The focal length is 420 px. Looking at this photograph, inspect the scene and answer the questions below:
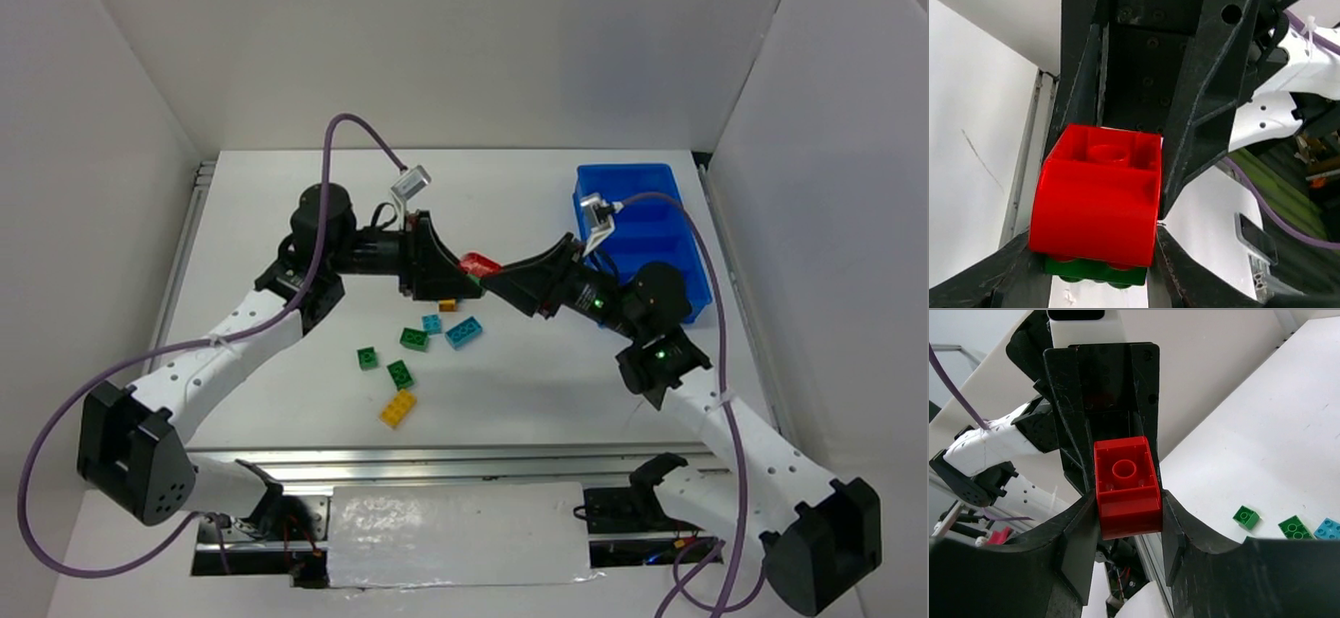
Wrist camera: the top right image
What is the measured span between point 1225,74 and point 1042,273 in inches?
4.50

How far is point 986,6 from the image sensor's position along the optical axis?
0.69 metres

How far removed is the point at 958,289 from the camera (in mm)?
81

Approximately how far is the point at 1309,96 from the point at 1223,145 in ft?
1.17

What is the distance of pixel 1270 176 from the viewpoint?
152.87 inches

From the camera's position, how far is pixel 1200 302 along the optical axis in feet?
0.25

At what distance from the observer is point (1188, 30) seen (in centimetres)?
19.1

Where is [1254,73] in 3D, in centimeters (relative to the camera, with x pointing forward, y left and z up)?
(31.2, -8.7, 5.8)

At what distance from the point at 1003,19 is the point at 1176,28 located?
596 millimetres

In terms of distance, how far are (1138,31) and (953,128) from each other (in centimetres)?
41.4

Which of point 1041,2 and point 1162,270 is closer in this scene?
point 1162,270

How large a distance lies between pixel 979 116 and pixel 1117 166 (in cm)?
50.5

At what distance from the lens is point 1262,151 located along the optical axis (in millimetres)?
4036

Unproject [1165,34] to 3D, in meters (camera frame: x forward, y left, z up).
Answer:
(0.193, -0.014, 0.054)

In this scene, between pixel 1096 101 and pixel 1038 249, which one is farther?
pixel 1096 101

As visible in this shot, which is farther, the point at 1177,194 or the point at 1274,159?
the point at 1274,159

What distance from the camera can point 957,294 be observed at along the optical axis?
0.255 feet

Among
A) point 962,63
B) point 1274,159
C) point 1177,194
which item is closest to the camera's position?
point 1177,194

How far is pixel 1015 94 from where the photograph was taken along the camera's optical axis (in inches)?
25.67

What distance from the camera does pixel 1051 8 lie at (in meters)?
0.70

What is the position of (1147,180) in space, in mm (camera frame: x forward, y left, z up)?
(113, -3, -7)

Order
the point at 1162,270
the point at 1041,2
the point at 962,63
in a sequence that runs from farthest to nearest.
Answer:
the point at 1041,2 → the point at 962,63 → the point at 1162,270

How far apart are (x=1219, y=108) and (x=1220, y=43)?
0.03 meters
